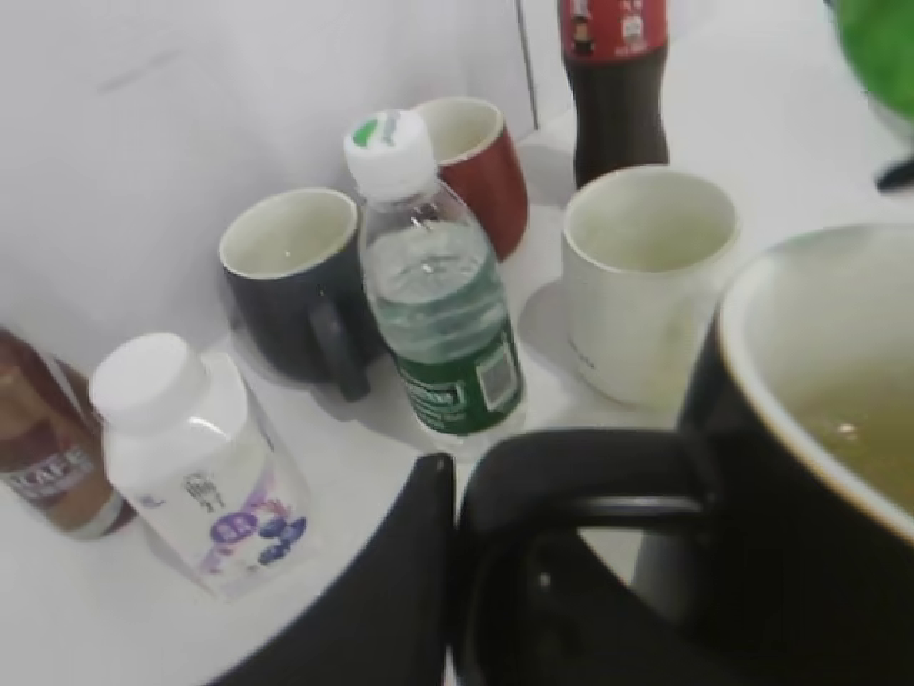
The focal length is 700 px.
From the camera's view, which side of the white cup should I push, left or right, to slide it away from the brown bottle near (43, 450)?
Left
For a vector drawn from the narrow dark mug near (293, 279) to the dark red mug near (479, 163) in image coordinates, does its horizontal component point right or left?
Right
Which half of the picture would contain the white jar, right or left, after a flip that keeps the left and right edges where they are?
Left
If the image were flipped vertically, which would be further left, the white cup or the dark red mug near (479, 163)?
The dark red mug
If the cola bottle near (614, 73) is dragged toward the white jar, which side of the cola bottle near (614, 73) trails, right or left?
Right
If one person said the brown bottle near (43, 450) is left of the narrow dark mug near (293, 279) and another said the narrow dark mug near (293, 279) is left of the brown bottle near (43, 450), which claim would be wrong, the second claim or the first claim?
The second claim
